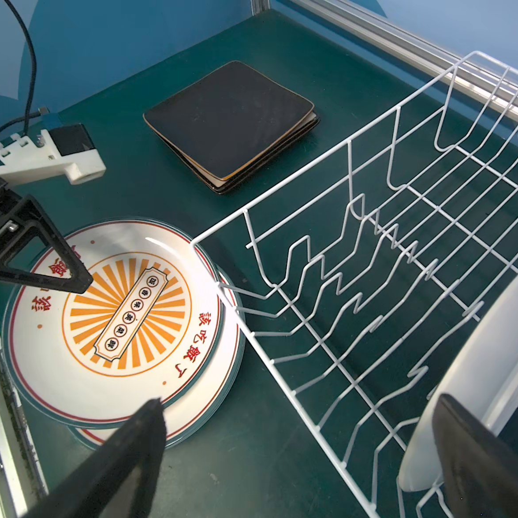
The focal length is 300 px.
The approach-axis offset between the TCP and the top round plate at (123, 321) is 0.205 m.
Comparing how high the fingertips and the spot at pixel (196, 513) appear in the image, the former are higher.
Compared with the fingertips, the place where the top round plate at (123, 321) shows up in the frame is higher.
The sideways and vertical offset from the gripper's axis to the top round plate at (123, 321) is 0.191 m to the left and 0.141 m down.
